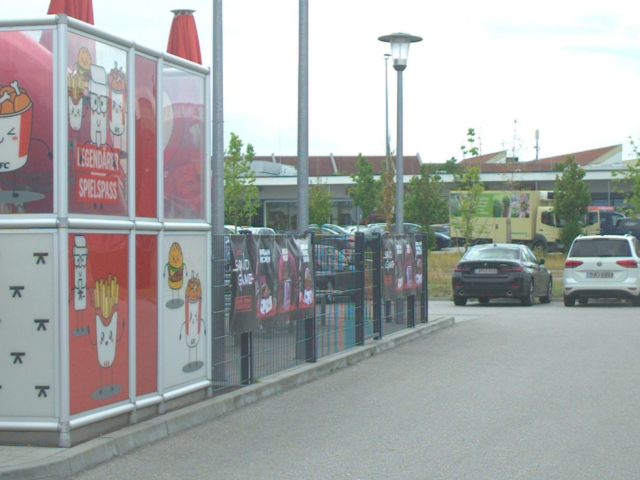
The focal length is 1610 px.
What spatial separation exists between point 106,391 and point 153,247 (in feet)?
4.13

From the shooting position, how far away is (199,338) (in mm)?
11964

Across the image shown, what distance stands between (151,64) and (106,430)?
8.30 feet

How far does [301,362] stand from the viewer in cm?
1487

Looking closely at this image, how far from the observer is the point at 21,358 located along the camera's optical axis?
9602 millimetres

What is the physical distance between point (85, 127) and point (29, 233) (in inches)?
29.1

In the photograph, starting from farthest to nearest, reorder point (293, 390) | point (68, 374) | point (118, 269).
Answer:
point (293, 390)
point (118, 269)
point (68, 374)

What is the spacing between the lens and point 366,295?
17885mm

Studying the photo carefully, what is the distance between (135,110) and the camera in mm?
10503

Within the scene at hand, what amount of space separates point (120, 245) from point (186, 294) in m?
1.44

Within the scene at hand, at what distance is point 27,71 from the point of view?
1012cm

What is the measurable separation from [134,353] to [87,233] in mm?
1164

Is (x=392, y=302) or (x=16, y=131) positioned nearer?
(x=16, y=131)

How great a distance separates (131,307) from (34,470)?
5.74ft

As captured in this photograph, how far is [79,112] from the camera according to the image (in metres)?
9.63

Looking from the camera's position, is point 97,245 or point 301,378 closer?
point 97,245

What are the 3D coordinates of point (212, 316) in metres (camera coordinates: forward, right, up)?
(12.28, -0.82, -0.58)

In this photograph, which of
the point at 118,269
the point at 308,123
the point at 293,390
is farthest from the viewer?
the point at 308,123

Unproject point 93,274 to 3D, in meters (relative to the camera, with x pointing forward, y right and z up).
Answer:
(9.86, -1.39, -0.21)

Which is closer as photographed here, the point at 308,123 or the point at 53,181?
the point at 53,181

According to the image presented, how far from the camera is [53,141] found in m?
10.2

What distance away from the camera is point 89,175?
10.3 meters

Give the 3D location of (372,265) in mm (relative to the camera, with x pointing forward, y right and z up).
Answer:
(18183, 594, -282)
